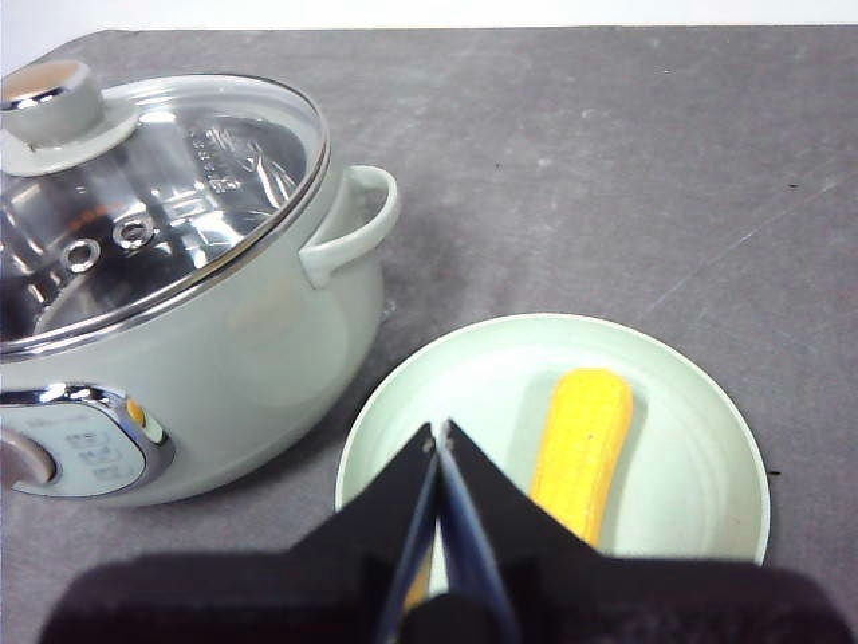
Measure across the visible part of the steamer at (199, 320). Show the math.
Actual span ≈ 24.3 cm
Endpoints: (199, 75), (199, 493)
Apparent span = 493 − 75 = 418 px
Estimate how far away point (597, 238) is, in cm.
42.9
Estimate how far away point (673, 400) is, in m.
0.315
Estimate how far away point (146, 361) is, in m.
0.244
